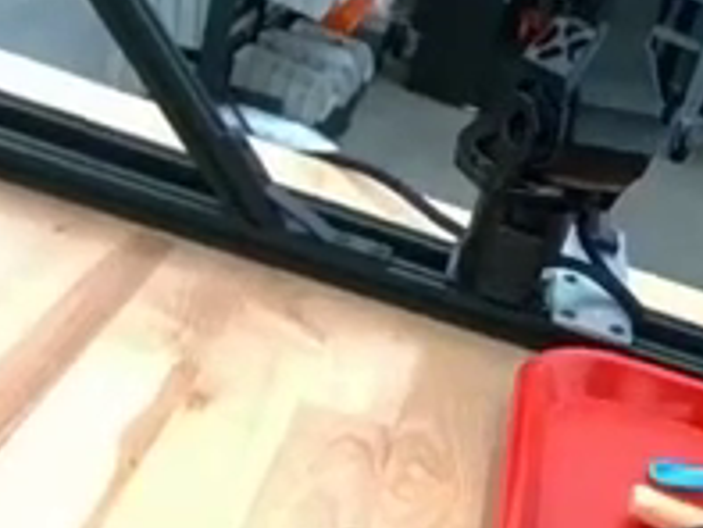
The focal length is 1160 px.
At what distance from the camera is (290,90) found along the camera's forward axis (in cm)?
278.7

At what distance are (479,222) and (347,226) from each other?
3.19 inches

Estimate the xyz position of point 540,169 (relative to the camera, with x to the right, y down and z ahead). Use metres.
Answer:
(0.100, -0.051, 0.617)

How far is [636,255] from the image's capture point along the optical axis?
2.858 meters

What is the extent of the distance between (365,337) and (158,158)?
0.163 meters

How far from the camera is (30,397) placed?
493mm

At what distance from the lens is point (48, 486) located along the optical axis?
0.448 metres

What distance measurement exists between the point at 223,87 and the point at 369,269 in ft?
6.660

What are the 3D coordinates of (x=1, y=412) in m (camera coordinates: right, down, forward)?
(-0.128, 0.058, 0.482)

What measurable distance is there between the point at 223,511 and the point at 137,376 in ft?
0.311

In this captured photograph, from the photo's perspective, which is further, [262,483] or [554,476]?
[554,476]

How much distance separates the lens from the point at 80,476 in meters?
0.457

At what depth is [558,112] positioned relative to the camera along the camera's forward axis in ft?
1.957

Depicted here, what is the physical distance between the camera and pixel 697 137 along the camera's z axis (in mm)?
3635

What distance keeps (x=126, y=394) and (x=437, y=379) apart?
15.3 centimetres

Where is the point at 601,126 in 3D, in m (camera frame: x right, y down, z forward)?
(0.129, -0.072, 0.598)

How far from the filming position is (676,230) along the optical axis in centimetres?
306.5

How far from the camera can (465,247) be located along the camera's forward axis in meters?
0.653

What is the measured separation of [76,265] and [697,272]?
2437 mm
